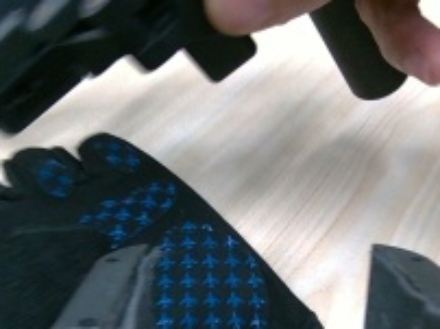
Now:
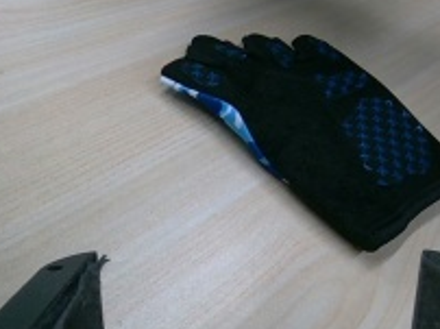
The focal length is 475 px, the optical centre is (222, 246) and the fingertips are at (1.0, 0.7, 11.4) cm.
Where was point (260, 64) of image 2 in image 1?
[17, 208]
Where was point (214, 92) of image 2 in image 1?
out of view
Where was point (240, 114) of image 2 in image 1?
out of view
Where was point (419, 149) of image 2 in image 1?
[251, 299]
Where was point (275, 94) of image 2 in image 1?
[16, 278]
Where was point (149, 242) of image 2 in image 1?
out of view
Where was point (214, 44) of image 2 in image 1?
out of view
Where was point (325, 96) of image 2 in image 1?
[111, 243]
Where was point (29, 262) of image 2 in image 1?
out of view
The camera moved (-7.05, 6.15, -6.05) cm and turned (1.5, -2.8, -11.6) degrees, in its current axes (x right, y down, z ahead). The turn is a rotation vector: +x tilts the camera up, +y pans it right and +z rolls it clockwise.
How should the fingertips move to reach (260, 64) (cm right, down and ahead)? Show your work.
Same point in image 1: (17, 208)
Lens distortion: small
Without the rotation = (17, 208) rotated by (-1.5, 2.8, 11.6) degrees = (55, 184)
Disparity in x = 55 − 260 = -205 px
Pixels from centre = 55 − 222 = -167 px
Depth = (focal length × move right − pixels from centre × move ahead) / disparity = (475 × (-7.05) − (-167) × (-6.05)) / (-205) = (-3348.75 − 1010.35) / (-205) = -4359.1 / (-205) = 21.3 cm
Right of the camera = (x − centre x) × depth / focal length = (260 − 222) × 21.3 / 475 = 1.7 cm
Down from the camera = (y − centre y) × depth / focal length = (64 − 246) × 21.3 / 475 = -8.2 cm
From the fingertips = (right, down, depth) − fingertips = (1.7, -8.2, 21.3) − (1.0, 0.7, 11.4) = (0.7, -8.9, 9.9) cm
Between the fingers? no
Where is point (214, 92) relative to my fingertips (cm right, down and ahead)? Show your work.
Same point in image 1: out of view, so can't triangulate
Depth by eye ≈ 18.7 cm
Right of the camera = (x − centre x) × depth / focal length = (214 − 222) × 18.7 / 475 = -0.3 cm
Down from the camera = (y − centre y) × depth / focal length = (92 − 246) × 18.7 / 475 = -6.1 cm
From the fingertips = (right, down, depth) − fingertips = (-0.3, -6.1, 18.7) − (1.0, 0.7, 11.4) = (-1.3, -6.8, 7.3) cm
Between the fingers? no
